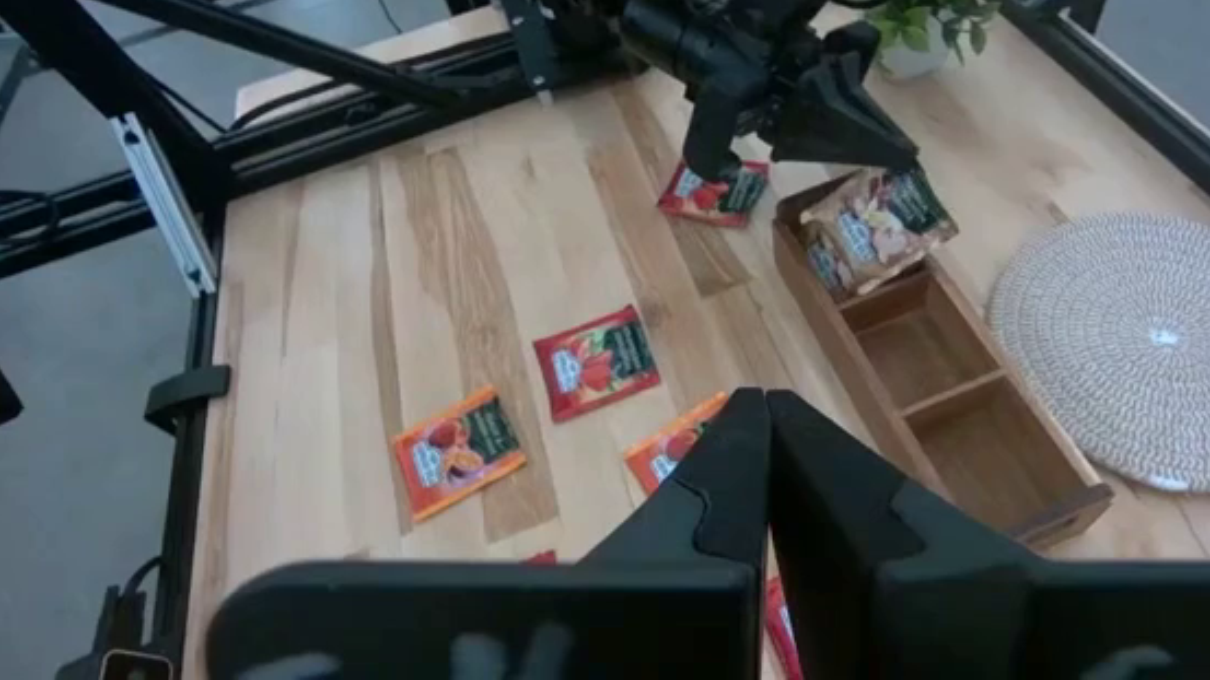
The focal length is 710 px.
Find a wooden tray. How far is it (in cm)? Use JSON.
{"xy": [959, 425], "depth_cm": 40.9}
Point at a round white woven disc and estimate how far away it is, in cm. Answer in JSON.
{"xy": [1182, 353], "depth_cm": 41.9}
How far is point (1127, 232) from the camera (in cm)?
47.4
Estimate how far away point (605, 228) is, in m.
0.56
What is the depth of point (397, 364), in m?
0.51
